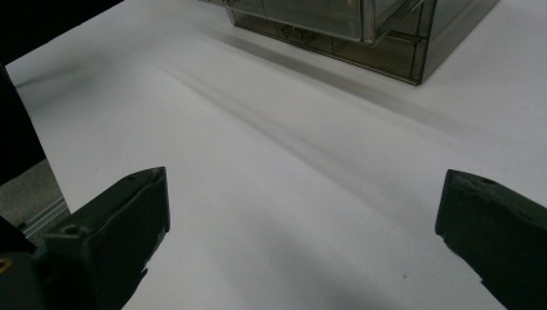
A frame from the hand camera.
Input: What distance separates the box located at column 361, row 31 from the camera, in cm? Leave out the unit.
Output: 13.8
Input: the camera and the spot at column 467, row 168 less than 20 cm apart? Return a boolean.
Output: True
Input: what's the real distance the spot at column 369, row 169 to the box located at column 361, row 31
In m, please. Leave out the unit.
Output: 0.081
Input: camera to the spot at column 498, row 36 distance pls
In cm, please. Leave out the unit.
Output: 21.9
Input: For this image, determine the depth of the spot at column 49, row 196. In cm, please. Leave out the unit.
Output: 132.2
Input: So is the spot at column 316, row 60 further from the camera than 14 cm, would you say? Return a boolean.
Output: True
